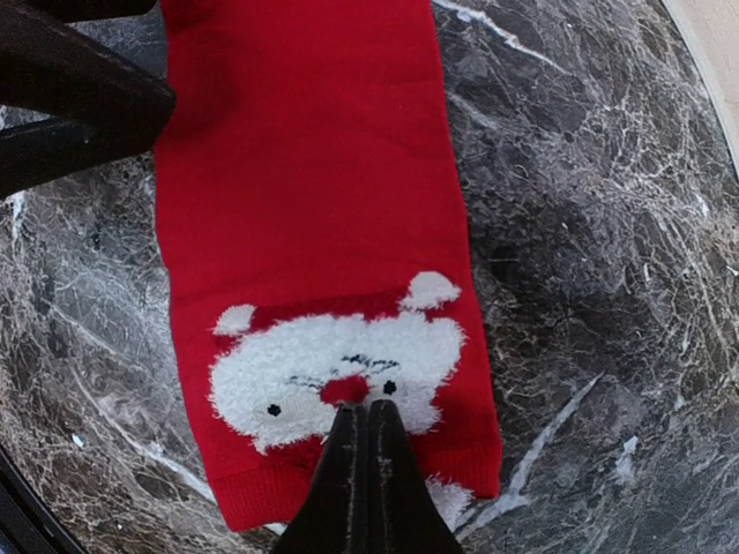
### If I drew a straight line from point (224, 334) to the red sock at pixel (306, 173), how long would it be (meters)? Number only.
0.045

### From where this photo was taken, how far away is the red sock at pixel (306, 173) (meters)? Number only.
0.095

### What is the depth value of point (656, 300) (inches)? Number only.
4.1

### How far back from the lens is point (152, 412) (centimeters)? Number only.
10.3

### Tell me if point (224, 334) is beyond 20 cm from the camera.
no

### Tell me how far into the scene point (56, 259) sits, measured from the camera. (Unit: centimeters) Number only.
10.3

